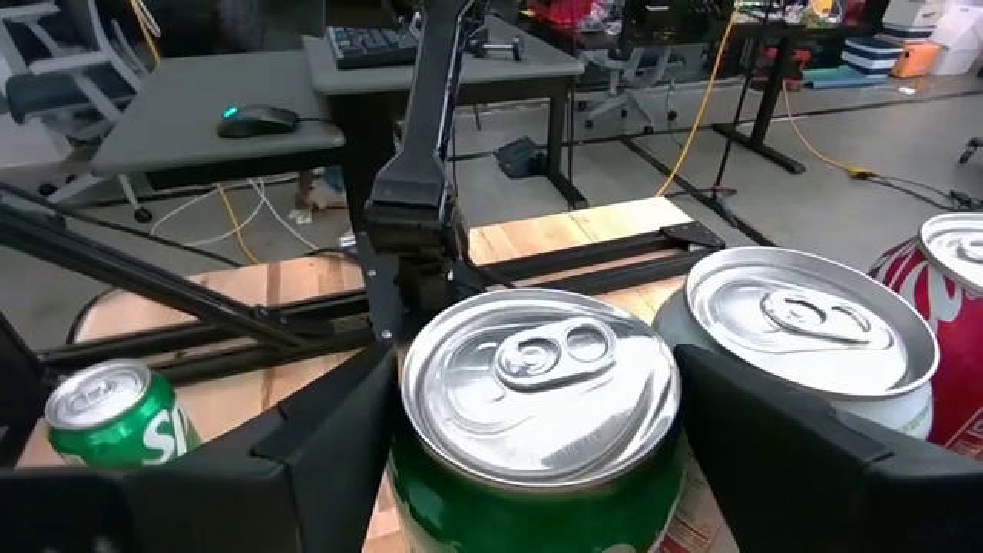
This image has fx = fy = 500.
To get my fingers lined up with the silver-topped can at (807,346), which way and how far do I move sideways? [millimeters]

About 59 millimeters right, I think.

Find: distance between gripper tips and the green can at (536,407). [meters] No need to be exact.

Roughly 0.02 meters.

